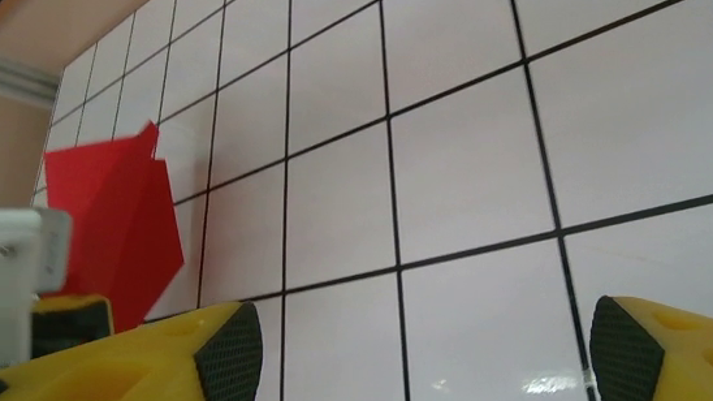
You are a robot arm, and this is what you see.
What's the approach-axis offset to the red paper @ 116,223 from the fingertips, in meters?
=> Around 0.224 meters to go.
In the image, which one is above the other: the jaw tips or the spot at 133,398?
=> The jaw tips appear above the spot at 133,398 in the image.
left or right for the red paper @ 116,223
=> Left, no doubt.
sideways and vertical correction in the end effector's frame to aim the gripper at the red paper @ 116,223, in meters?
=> The gripper should go 0.212 meters to the left and 0.141 meters down.
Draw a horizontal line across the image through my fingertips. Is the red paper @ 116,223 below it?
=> No.
